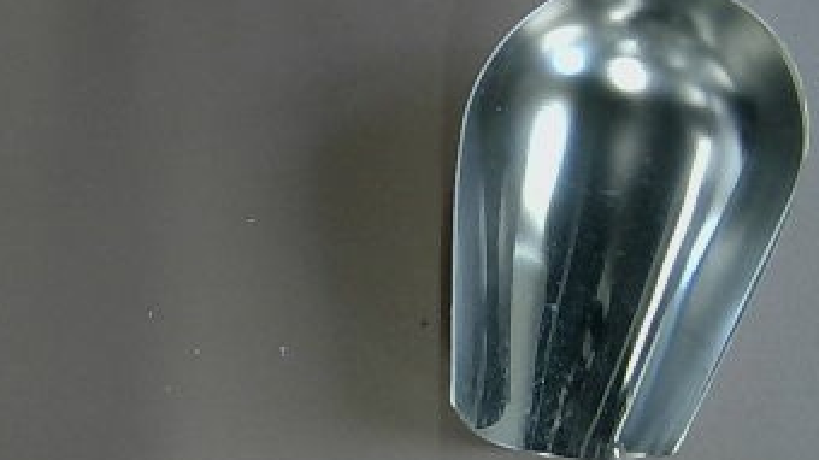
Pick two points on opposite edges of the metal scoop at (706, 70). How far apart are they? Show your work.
Actual span ~ 7.8 cm
Endpoints: (534, 13), (804, 103)
Span in the image = sqrt((804 - 534)**2 + (103 - 13)**2) = 285 px
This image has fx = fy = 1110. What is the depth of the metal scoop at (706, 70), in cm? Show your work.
Distance from the camera = focal length * actual span / span in the image = 1110 * 7.8 / 285 = 30.4 cm
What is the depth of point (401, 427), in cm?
35.2
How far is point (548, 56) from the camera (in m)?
0.317
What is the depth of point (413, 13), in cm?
35.5
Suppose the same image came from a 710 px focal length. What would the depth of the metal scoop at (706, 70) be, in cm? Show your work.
Distance from the camera = focal length * actual span / span in the image = 710 * 7.8 / 285 = 19.4 cm
